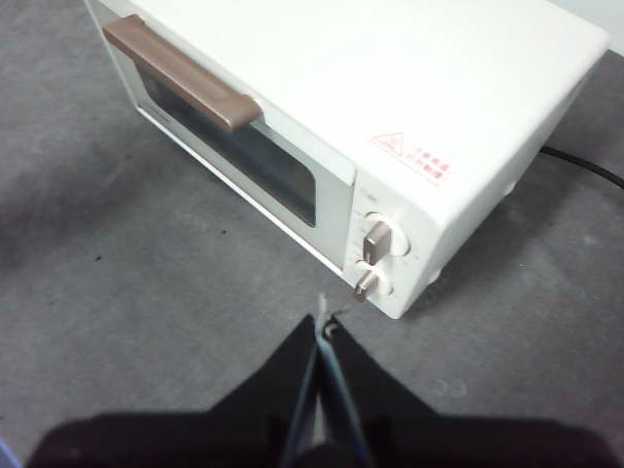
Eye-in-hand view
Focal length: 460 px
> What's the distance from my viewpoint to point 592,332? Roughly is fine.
43 centimeters
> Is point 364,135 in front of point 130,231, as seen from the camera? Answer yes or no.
yes
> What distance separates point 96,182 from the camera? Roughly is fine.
50 centimeters
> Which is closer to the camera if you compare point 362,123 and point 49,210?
point 362,123
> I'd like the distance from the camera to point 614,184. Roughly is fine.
50 centimeters
